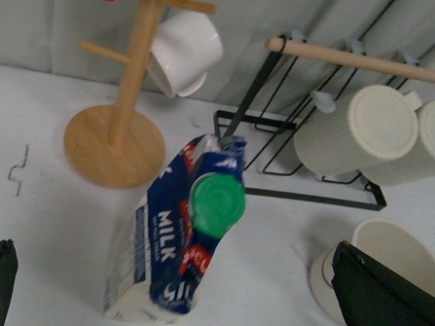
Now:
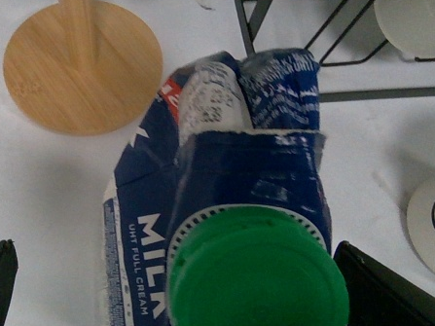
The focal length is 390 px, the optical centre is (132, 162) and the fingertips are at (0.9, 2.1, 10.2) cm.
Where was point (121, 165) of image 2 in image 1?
[152, 188]
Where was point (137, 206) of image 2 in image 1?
[158, 207]
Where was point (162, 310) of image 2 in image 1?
[167, 257]
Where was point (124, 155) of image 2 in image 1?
[154, 183]
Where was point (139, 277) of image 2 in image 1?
[156, 242]
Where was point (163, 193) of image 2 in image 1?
[175, 199]
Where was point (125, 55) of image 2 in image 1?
[142, 144]
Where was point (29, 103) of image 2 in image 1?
[78, 161]
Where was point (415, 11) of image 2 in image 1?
[311, 147]
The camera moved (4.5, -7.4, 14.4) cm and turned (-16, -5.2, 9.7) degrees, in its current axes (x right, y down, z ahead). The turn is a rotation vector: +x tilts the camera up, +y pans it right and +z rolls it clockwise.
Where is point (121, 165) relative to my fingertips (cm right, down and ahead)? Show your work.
In image 1: (152, 188)
Lens distortion: small
Without the rotation = (152, 188) rotated by (16, 5.2, -9.7) degrees = (183, 71)
Disparity in y = 71 - 165 = -94 px
Pixels from centre = 71 - 162 = -91 px
Depth = (focal length * move down - pixels from centre * move ahead) / disparity = (390 * (-7.4) - (-91) * 14.4) / (-94) = (-2886 - (-1310.4)) / (-94) = -1575.6 / (-94) = 16.8 cm
Right of the camera = (x - centre x) * depth / focal length = (121 - 132) * 16.8 / 390 = -0.5 cm
Down from the camera = (y - centre y) * depth / focal length = (165 - 162) * 16.8 / 390 = 0.1 cm
Offset = (right, down, depth) - fingertips = (-0.5, 0.1, 16.8) - (0.9, 2.1, 10.2) = (-1.4, -2.0, 6.6) cm
If I closed now, would that point be between the fingertips? no
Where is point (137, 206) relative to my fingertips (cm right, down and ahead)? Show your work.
In image 1: (158, 207)
Lens distortion: small
Without the rotation = (158, 207) rotated by (16, 5.2, -9.7) degrees = (192, 89)
Disparity in y = 89 - 206 = -117 px
Pixels from centre = 89 - 162 = -73 px
Depth = (focal length * move down - pixels from centre * move ahead) / disparity = (390 * (-7.4) - (-73) * 14.4) / (-117) = (-2886 - (-1051.2)) / (-117) = -1834.8 / (-117) = 15.7 cm
Right of the camera = (x - centre x) * depth / focal length = (137 - 132) * 15.7 / 390 = 0.2 cm
Down from the camera = (y - centre y) * depth / focal length = (206 - 162) * 15.7 / 390 = 1.8 cm
Offset = (right, down, depth) - fingertips = (0.2, 1.8, 15.7) - (0.9, 2.1, 10.2) = (-0.7, -0.3, 5.5) cm
If I closed now, would that point be between the fingertips? no
